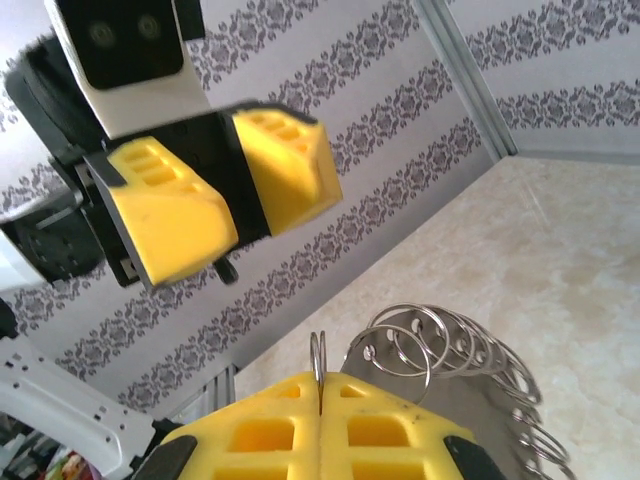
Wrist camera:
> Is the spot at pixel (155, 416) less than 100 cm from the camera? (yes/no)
Yes
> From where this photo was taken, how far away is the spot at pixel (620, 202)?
It's about 51.0 cm away.
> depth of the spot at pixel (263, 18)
Looks like 67.0 cm.
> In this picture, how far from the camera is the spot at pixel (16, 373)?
Somewhere near 39.5 cm.
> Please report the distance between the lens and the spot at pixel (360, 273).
It's 84.3 cm away.
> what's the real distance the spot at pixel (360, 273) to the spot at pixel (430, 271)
Approximately 21.6 cm.
